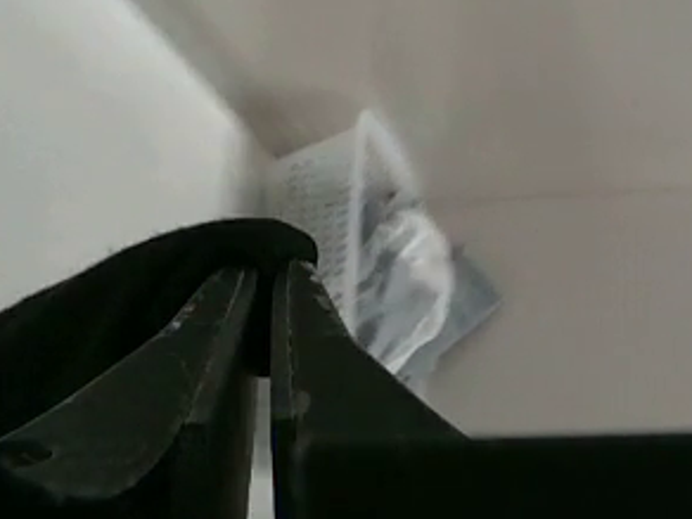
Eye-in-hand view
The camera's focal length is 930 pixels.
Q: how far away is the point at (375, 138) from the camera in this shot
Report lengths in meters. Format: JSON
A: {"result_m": 0.835}
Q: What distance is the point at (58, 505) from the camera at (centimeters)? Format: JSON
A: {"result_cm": 4.2}
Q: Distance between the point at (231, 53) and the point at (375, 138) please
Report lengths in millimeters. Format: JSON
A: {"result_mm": 165}
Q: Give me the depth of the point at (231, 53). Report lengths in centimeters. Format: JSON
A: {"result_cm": 73.7}
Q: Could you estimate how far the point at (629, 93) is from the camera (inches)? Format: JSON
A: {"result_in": 29.6}
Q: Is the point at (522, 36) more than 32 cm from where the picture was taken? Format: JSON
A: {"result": true}
